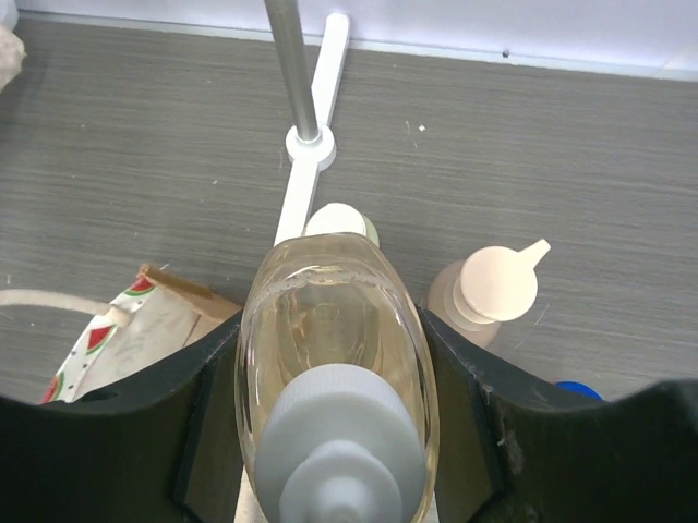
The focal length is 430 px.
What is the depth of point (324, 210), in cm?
33.8
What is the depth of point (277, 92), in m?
0.546
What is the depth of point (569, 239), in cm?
47.6
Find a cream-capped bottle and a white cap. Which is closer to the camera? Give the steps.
Cream-capped bottle: at (483, 291), depth ≈ 26.4 cm
White cap: at (340, 458), depth ≈ 7.3 cm
Compare the depths: 7.3 < 26.4
Closer to the camera: white cap
